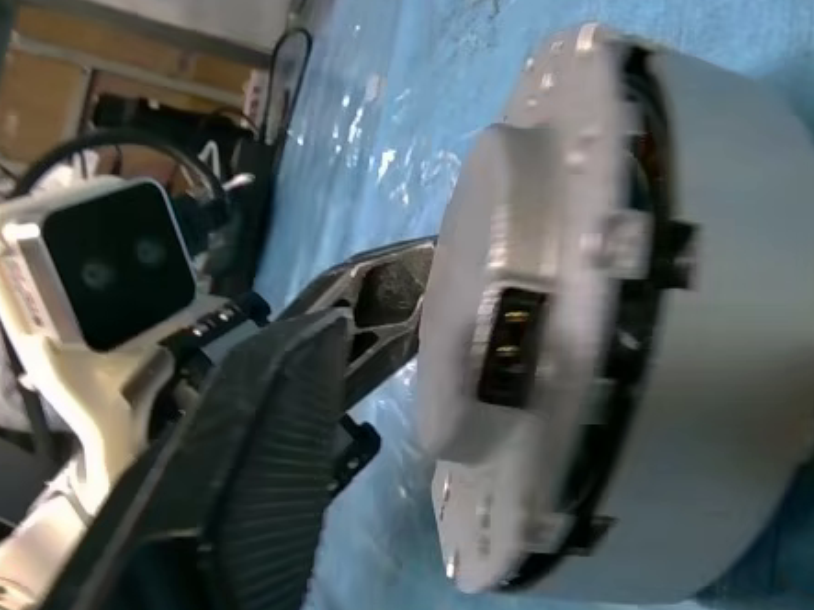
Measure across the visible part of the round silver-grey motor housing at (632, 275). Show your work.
Actual size ≈ 7.7 cm
Endpoints: (610, 600), (648, 43)
Apparent size = √((648 − 610)² + (600 − 43)²) = 558 px
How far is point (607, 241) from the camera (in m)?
0.082
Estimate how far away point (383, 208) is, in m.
0.375
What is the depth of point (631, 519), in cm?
8.9
